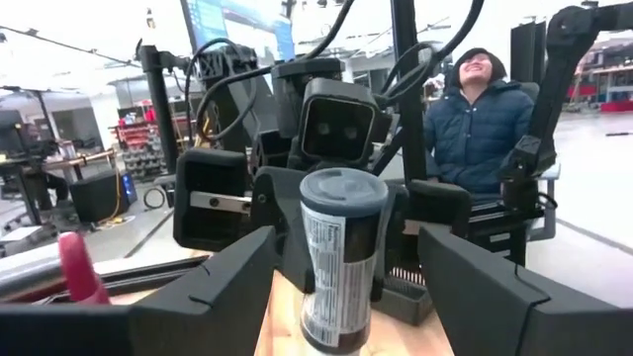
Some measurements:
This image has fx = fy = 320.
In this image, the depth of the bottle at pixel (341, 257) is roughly 0.4 ft.
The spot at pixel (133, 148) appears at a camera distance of 14.8 ft.
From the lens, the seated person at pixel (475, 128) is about 4.3 ft away.
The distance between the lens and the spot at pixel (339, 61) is 0.9 ft.
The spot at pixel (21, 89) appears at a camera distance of 12.5 ft.
